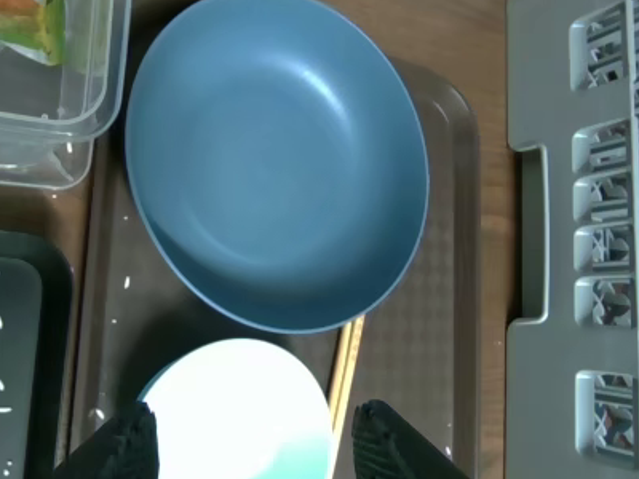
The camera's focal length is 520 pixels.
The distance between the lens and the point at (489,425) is 442mm.
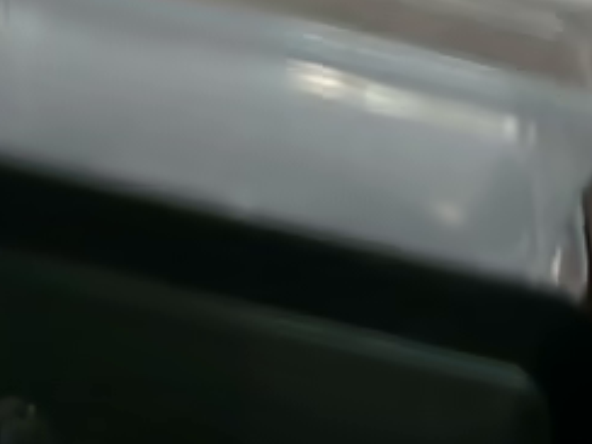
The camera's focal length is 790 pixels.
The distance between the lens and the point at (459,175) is 350mm.
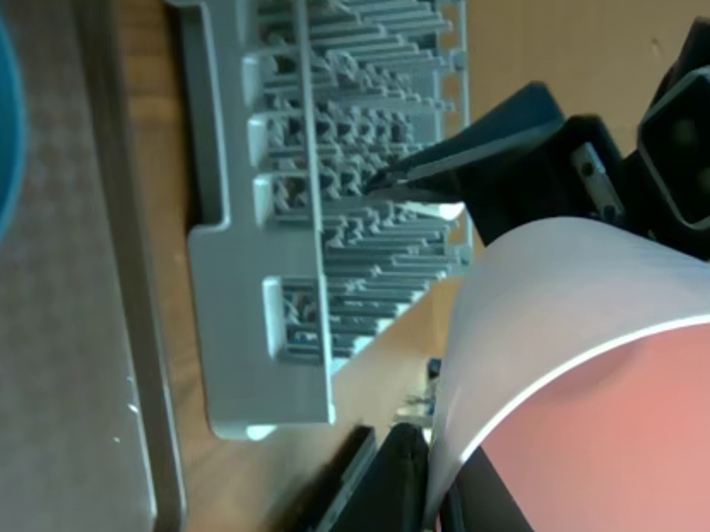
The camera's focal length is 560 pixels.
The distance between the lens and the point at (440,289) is 940mm.
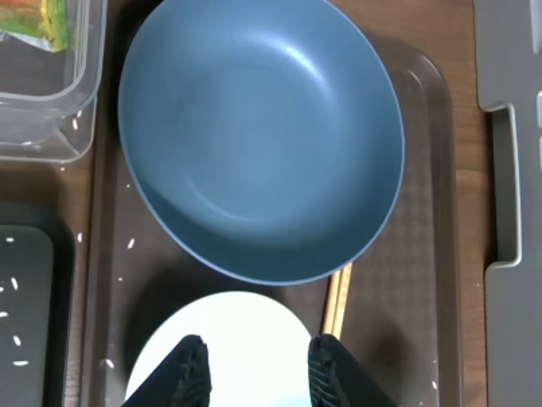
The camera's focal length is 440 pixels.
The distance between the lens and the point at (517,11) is 416mm.
